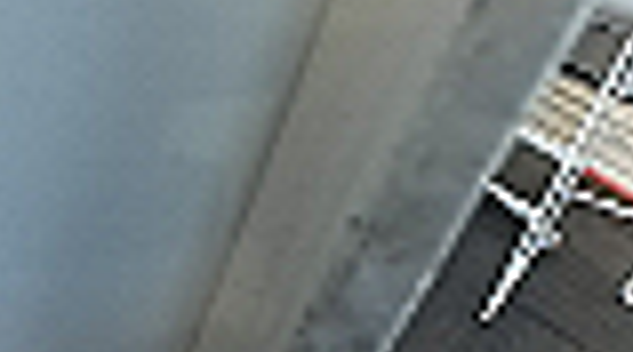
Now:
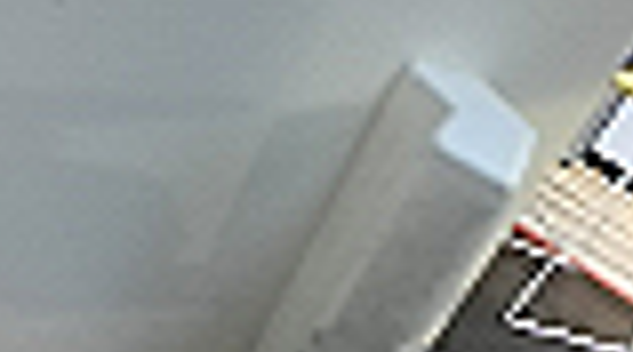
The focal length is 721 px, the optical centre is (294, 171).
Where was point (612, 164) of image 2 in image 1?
out of view
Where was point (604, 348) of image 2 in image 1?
out of view
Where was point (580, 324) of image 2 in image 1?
out of view
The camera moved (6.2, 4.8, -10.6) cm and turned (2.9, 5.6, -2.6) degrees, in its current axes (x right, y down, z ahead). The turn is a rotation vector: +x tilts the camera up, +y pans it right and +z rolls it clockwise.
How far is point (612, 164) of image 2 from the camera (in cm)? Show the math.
Match in image 1: out of view, so can't triangulate
Depth ~ 388.0 cm
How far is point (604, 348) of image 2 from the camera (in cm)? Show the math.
Match in image 1: out of view, so can't triangulate
Depth ~ 234.5 cm
